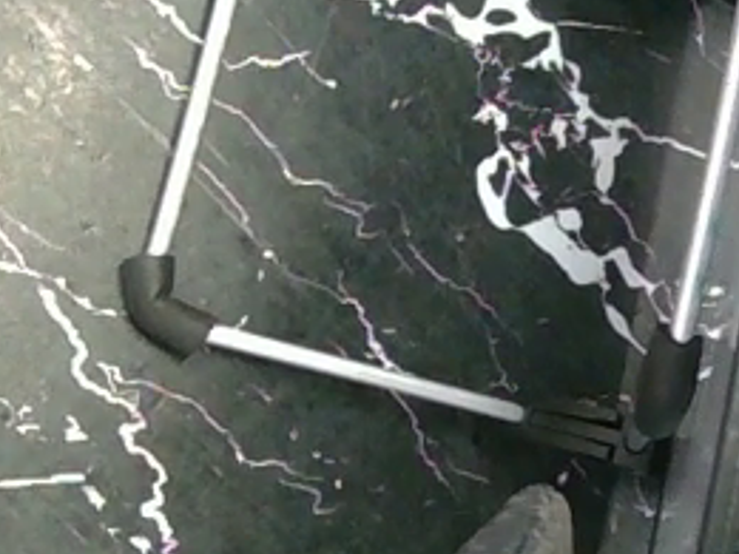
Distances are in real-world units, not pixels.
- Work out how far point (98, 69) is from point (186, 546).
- Estimated: 11.1 centimeters.
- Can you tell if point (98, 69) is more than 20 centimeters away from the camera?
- Yep.
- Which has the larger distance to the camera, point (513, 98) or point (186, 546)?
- Point (513, 98), I'd say.
